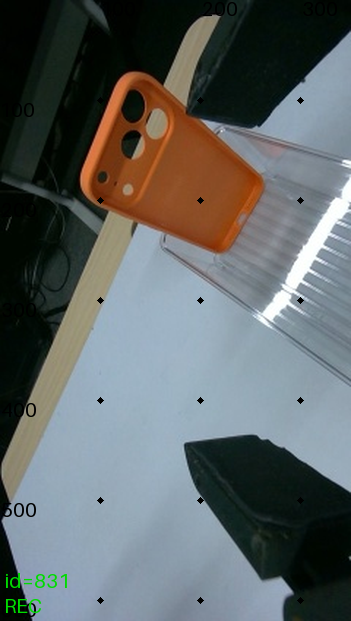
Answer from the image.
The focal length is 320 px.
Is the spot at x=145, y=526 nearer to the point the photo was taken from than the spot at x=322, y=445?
No
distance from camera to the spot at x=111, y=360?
About 39.2 centimeters
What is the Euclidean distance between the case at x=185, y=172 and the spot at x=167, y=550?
About 34.7 centimeters
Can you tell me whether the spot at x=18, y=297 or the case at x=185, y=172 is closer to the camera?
The case at x=185, y=172
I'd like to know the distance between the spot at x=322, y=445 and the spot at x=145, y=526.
About 21.5 centimeters
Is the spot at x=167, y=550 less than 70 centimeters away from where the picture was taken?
Yes
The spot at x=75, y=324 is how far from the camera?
About 48.5 centimeters
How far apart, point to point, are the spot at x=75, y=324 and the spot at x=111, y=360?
About 12.6 centimeters
